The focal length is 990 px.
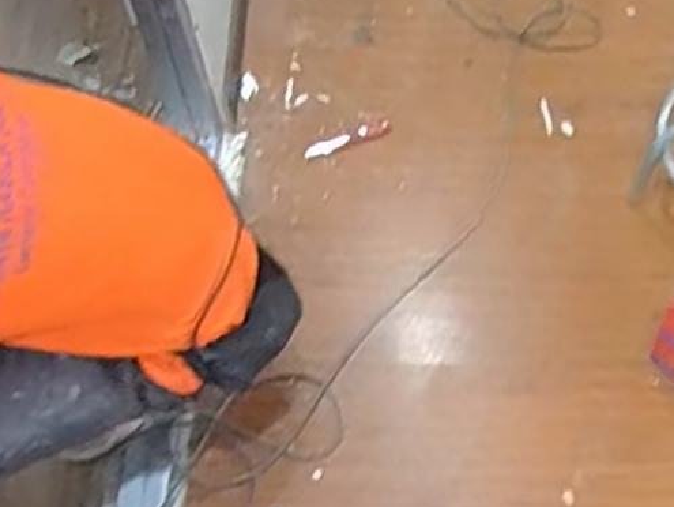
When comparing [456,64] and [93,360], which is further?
[456,64]

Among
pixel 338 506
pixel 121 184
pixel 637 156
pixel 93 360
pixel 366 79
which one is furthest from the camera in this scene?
pixel 366 79

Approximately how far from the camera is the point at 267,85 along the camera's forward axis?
198.1 centimetres

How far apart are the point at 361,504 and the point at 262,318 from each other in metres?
0.355

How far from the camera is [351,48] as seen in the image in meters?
2.062

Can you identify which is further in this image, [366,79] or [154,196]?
[366,79]

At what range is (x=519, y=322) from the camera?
166.8 cm

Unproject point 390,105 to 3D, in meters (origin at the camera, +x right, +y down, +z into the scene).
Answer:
(0.105, -0.293, 1.941)

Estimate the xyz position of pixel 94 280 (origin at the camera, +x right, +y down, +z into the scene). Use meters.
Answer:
(-0.293, 0.031, 1.205)

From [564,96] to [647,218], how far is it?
12.25 inches

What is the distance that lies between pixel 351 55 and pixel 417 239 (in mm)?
491

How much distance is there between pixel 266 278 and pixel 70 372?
29.8 cm

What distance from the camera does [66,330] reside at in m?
1.232

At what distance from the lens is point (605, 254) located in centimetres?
170.2

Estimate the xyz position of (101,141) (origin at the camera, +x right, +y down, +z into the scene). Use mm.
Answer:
(-272, -131, 1147)

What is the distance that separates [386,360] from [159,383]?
1.428 ft

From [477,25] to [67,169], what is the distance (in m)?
1.154

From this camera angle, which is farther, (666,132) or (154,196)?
(666,132)

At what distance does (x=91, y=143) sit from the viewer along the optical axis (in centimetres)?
113.9

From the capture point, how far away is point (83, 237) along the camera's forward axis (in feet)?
3.840

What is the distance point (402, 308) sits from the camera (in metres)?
1.703

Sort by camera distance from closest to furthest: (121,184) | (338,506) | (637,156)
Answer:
(121,184) → (338,506) → (637,156)

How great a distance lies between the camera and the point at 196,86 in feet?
5.961
